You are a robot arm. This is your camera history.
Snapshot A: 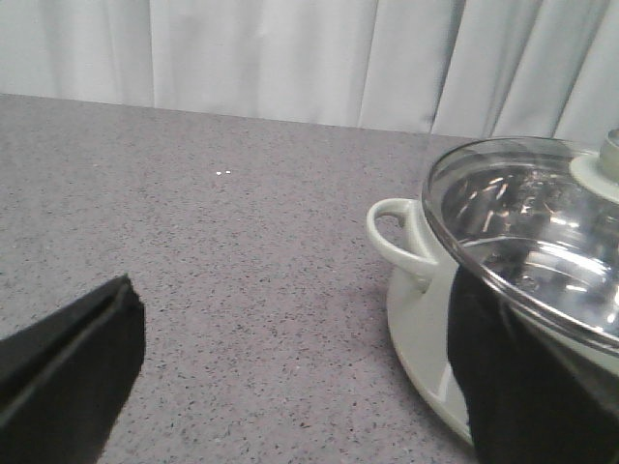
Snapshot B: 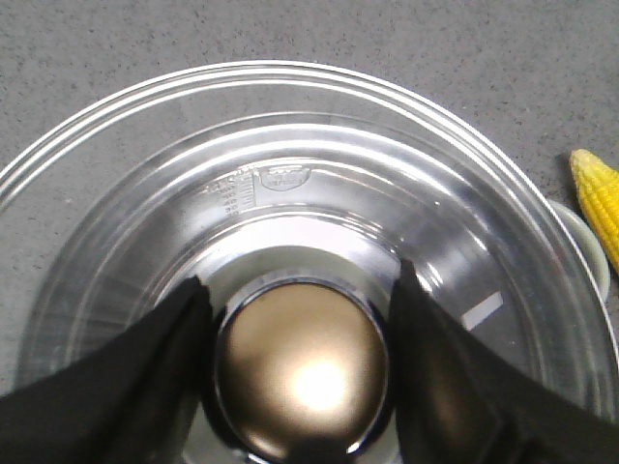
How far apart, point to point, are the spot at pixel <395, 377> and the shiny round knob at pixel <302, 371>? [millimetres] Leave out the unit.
22
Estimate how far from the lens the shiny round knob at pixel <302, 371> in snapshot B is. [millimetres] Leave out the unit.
99
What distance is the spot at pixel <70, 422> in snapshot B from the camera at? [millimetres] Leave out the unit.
62
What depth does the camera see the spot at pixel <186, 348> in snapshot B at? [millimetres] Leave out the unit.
98
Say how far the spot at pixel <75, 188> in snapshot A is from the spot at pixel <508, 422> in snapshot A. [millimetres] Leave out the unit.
556
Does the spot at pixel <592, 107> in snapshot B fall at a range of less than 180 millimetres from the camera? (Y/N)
N
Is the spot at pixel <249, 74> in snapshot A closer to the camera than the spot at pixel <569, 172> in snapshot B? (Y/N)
N
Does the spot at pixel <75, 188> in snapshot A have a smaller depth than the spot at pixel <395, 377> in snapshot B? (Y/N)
N
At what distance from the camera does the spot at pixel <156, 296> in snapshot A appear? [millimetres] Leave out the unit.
414
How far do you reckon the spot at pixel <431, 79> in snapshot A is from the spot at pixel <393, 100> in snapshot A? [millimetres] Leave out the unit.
63
